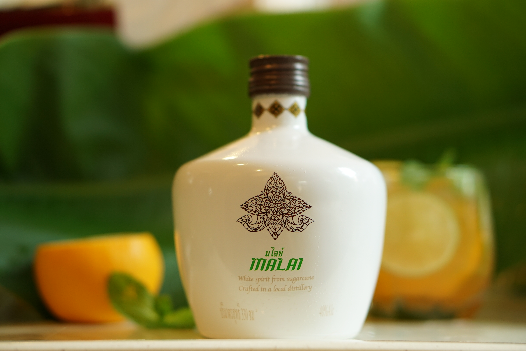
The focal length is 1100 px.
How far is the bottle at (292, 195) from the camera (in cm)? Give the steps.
Endpoints: (283, 54), (283, 338)
Actual size ~ 13.0 cm
Size in the image = 338 - 54 = 284 px
Depth = focal length * actual size / size in the image = 1100 * 13.0 / 284 = 50.4 cm
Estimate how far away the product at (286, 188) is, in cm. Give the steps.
Endpoints: (279, 56), (279, 338)
Actual size ~ 12.9 cm
Size in the image = 338 - 56 = 282 px
Depth = focal length * actual size / size in the image = 1100 * 12.9 / 282 = 50.3 cm
